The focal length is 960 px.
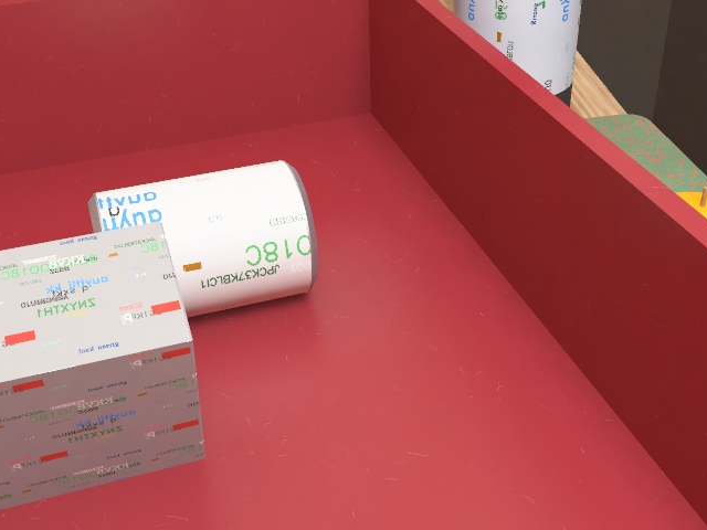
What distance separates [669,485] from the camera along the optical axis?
16.43 inches

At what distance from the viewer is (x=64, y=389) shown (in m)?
0.363

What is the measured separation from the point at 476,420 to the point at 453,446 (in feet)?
0.069

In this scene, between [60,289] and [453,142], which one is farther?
[453,142]

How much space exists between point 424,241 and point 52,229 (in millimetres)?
235

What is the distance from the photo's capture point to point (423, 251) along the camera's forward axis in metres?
0.575

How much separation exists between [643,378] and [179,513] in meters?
0.211

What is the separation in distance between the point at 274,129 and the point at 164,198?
24.0cm

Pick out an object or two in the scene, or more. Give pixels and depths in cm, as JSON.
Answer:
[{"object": "can", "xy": [225, 232], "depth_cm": 48.6}]

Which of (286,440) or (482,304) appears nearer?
(286,440)

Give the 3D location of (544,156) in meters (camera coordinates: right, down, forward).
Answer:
(0.094, -0.054, 0.473)

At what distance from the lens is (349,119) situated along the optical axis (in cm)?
72.7

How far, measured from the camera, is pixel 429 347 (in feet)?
1.641

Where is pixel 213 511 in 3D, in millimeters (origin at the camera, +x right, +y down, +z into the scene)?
(-60, 106, 412)

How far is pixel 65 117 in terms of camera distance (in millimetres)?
663

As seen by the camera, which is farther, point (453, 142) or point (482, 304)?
point (453, 142)

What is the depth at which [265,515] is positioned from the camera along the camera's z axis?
1.345 feet

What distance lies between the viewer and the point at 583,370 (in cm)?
47.8
